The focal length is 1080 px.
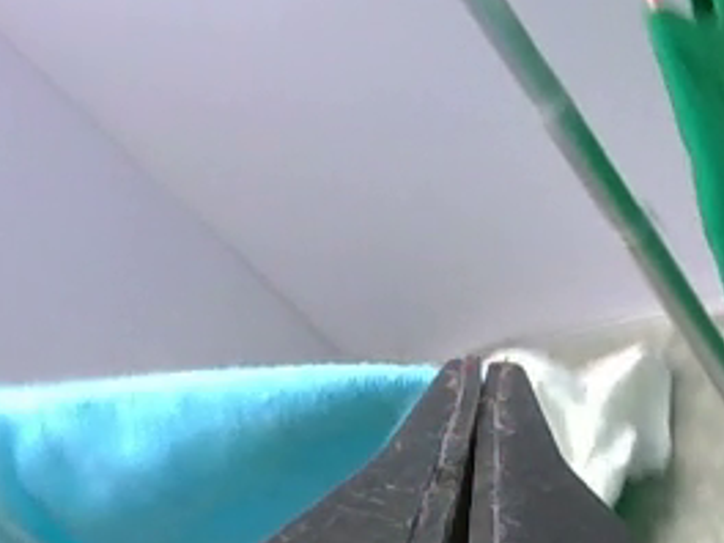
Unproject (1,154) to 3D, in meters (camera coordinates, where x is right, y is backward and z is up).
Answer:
(-0.312, -0.996, 0.103)

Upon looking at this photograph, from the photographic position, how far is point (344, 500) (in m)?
0.10

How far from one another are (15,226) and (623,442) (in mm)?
558

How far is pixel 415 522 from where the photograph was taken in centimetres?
9.0

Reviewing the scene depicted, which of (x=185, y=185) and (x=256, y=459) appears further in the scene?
(x=185, y=185)

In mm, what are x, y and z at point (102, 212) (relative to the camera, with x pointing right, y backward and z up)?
(-239, -1057, 56)

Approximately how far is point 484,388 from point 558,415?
0.72 m

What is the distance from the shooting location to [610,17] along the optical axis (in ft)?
2.54

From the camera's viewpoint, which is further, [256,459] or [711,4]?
[711,4]

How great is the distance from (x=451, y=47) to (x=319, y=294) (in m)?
0.39

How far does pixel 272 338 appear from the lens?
3.832 ft

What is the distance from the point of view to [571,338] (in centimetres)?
104.6

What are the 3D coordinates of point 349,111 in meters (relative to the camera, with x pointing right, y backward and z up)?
(-0.009, -0.950, 0.140)

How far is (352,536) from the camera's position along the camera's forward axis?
8.7cm

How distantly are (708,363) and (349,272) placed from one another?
487 mm

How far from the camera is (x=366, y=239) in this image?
1.07 metres

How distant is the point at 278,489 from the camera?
173mm

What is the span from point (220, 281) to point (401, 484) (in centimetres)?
104.9

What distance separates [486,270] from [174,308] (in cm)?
30.7

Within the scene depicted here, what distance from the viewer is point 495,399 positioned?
125 millimetres

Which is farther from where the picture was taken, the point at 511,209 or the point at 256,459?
the point at 511,209

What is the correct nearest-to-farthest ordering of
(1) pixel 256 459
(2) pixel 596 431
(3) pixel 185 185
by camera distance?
1. (1) pixel 256 459
2. (2) pixel 596 431
3. (3) pixel 185 185

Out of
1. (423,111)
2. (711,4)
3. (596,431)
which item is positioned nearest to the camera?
(711,4)
